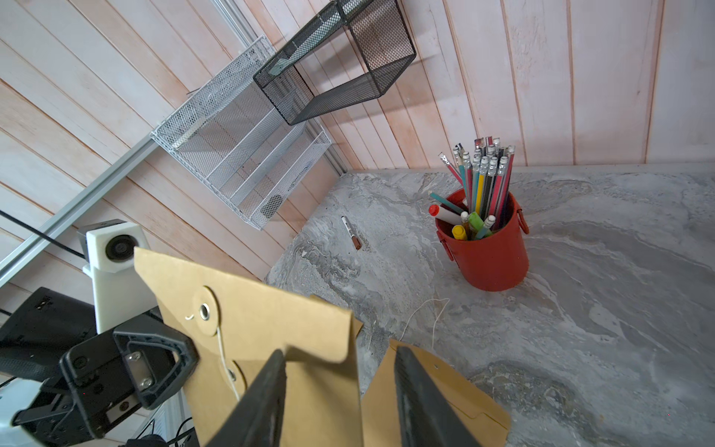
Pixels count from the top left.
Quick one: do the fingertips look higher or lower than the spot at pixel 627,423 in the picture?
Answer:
Higher
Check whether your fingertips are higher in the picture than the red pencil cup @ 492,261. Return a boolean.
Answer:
False
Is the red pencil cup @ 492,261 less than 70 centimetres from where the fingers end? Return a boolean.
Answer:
True
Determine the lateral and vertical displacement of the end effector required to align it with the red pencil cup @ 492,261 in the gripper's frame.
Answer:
19.3 centimetres right and 10.2 centimetres down
